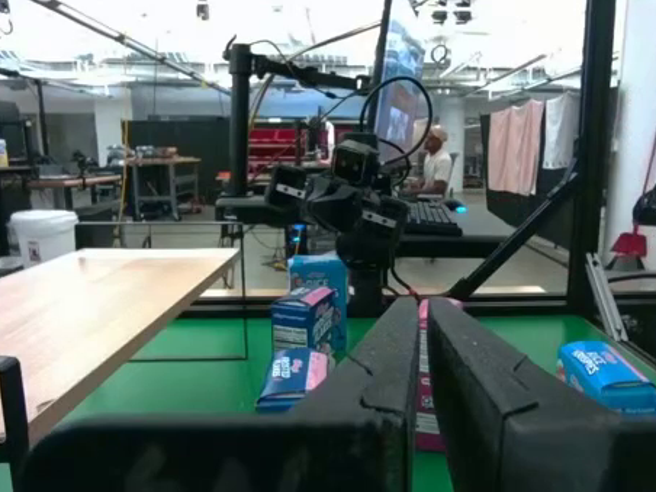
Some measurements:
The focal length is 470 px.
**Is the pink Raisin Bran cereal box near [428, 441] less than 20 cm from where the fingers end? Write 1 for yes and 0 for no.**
0

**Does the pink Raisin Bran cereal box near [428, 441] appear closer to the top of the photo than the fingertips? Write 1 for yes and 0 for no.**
0

